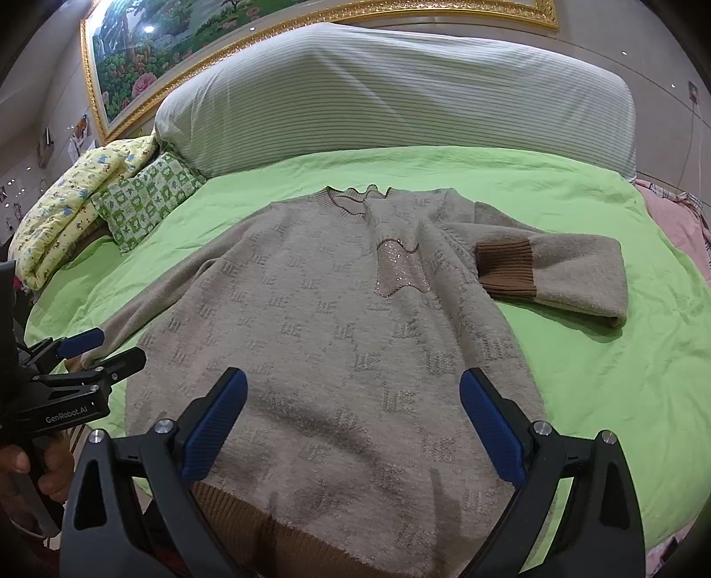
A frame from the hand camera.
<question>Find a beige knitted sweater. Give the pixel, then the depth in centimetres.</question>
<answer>320,328, 24.9 cm</answer>
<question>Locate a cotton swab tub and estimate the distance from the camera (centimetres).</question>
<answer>Not in this picture.</answer>
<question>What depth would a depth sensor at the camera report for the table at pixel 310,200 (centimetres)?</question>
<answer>Not in the image.</answer>
